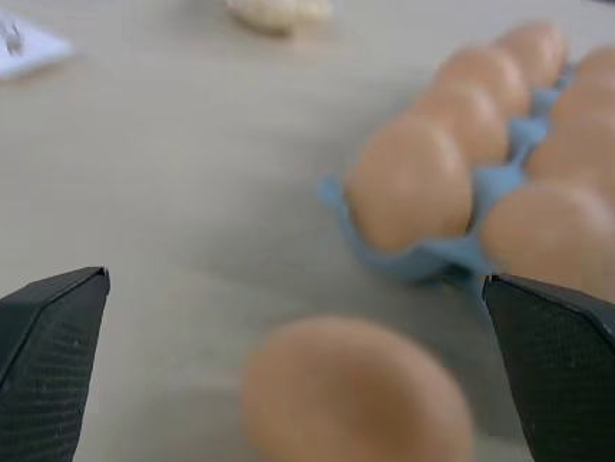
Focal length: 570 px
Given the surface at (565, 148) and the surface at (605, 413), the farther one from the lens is the surface at (565, 148).
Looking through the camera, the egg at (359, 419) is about 10 cm away.
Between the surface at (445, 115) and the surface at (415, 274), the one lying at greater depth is the surface at (445, 115).
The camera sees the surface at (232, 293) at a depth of 17 cm.
